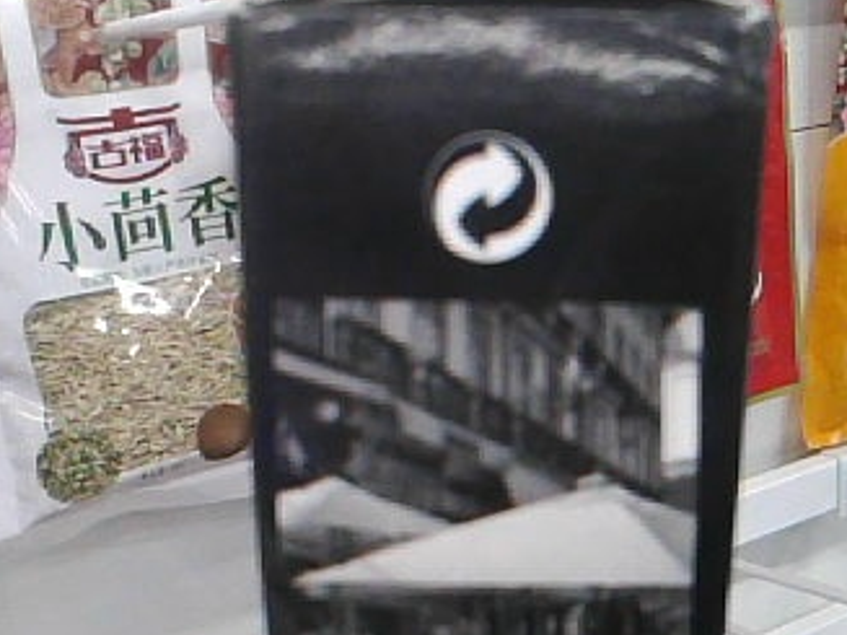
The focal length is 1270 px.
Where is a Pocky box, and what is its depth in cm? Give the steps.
Pixel: (503, 174)
Opposite edges: (260, 526), (729, 526)
Size in the image = 729 - 260 = 469 px
Actual size ≈ 3.0 cm
Depth = focal length · actual size / size in the image = 1270 · 3.0 / 469 = 8.1 cm
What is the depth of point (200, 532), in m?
0.535
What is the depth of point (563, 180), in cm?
7.4
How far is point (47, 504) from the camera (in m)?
0.430
